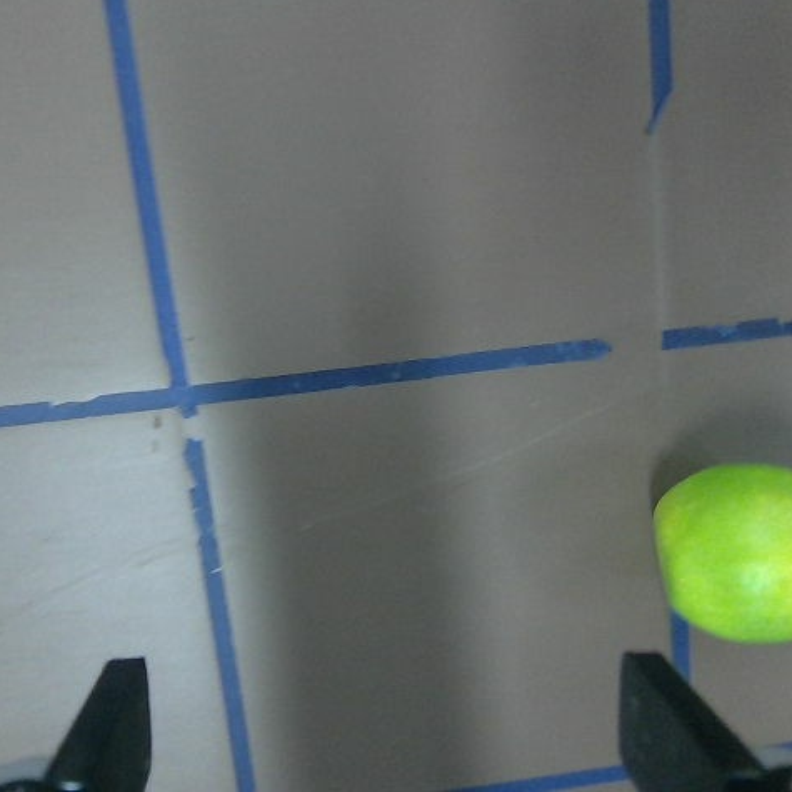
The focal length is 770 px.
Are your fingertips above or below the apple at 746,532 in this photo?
below
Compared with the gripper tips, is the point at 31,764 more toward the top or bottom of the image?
bottom
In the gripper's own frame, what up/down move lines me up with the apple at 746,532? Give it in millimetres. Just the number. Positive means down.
22
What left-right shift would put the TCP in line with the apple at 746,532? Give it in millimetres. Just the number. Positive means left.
-171
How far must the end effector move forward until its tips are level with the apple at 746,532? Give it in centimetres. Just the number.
17.5
